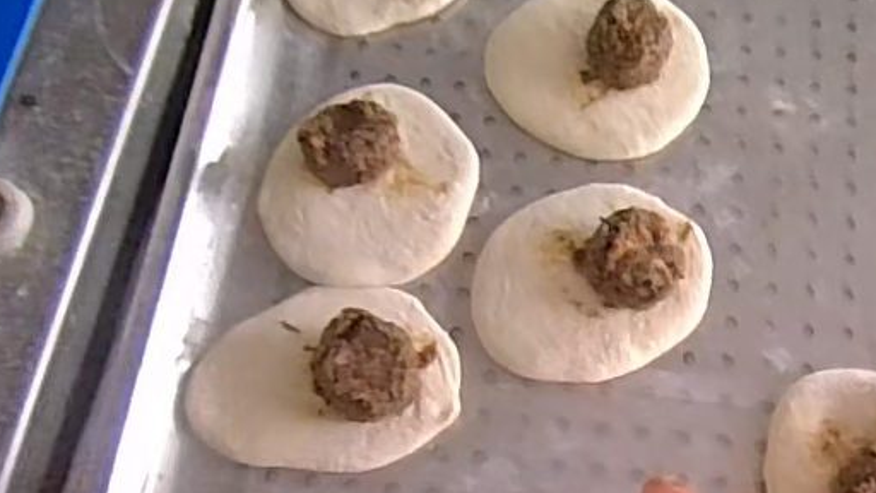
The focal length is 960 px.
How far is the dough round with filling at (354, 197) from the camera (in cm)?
42.7
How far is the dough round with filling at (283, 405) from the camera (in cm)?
39.7
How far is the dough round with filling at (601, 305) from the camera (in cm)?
41.2
